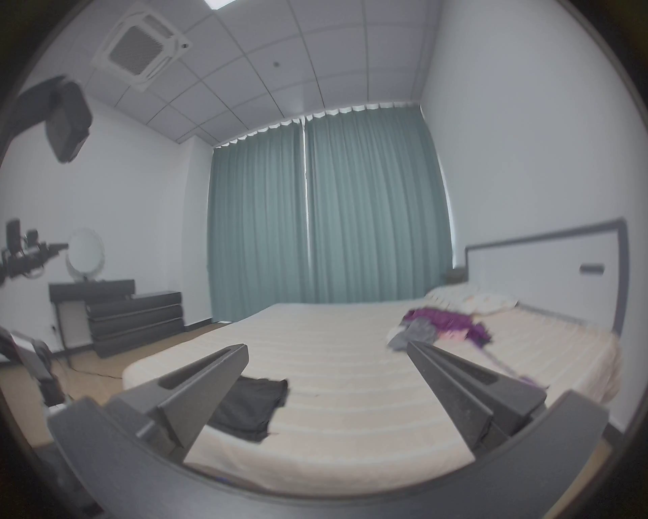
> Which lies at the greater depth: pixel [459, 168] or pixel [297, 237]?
Pixel [297, 237].
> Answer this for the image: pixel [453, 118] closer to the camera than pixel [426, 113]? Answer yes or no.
Yes.
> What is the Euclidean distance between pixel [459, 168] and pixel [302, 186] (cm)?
Approx. 176 centimeters.
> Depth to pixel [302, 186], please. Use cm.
Approx. 207 centimeters.
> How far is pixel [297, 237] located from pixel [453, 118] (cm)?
Approx. 212 centimeters.
